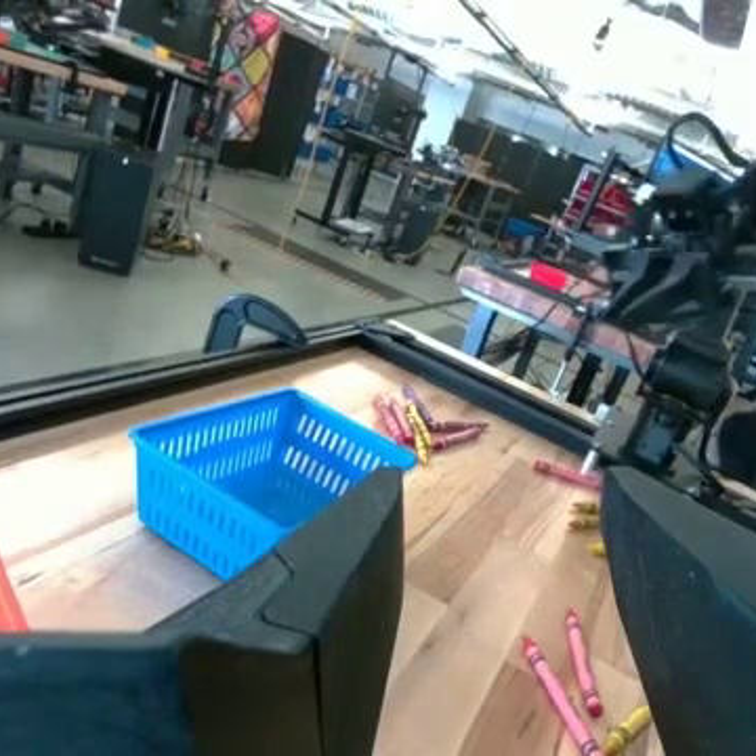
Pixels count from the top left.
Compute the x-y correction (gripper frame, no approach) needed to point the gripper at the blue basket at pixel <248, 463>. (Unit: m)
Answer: left 0.150 m, down 0.154 m
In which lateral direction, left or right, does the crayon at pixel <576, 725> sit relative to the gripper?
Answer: right
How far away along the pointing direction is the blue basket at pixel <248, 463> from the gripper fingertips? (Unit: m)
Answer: about 0.322 m
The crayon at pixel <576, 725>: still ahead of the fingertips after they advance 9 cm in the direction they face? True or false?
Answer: true
